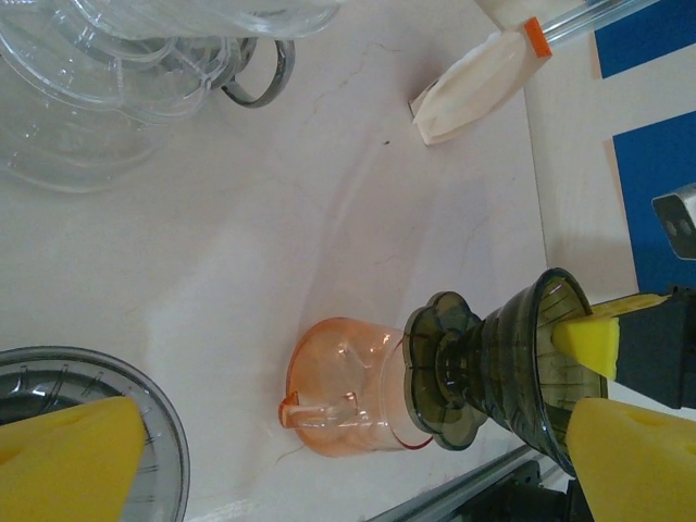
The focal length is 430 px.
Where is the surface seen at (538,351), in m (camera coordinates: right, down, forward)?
(0.111, 0.053, 0.249)

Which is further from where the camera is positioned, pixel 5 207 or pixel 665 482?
pixel 5 207

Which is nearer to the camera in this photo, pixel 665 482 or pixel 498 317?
pixel 665 482

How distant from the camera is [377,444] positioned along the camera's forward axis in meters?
0.258

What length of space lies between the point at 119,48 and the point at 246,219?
0.157 meters

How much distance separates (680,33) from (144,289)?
89.5 cm

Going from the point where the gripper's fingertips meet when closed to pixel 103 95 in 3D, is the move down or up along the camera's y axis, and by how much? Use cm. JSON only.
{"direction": "up", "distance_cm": 9.5}

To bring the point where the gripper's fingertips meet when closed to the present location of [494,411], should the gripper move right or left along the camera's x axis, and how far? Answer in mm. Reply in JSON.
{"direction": "right", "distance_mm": 73}

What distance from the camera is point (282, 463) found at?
0.974ft

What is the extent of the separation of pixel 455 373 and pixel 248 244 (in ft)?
0.542

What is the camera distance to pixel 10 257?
204 millimetres

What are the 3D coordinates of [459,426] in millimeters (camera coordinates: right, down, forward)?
(65, 98, 250)

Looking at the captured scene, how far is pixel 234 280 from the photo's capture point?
0.293 meters

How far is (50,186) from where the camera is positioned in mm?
221

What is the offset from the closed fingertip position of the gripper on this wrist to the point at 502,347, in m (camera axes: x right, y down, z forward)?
(0.072, 0.007, 0.110)

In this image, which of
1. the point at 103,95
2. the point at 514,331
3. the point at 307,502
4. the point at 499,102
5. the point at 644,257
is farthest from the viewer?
the point at 644,257

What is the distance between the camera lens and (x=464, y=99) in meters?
0.477

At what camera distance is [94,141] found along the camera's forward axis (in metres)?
0.240

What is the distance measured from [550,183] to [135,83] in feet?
2.653

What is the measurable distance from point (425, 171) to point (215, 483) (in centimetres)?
38.3

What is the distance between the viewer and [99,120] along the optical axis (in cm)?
24.3

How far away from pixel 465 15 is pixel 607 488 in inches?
29.51

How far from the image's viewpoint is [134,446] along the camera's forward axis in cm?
9.2

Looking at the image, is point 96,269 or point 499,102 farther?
point 499,102

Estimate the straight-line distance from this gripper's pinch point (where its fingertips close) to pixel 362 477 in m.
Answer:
0.296

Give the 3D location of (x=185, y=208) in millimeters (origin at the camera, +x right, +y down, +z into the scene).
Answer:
(-105, -34, 275)

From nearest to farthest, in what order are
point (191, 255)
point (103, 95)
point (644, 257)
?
point (103, 95) < point (191, 255) < point (644, 257)
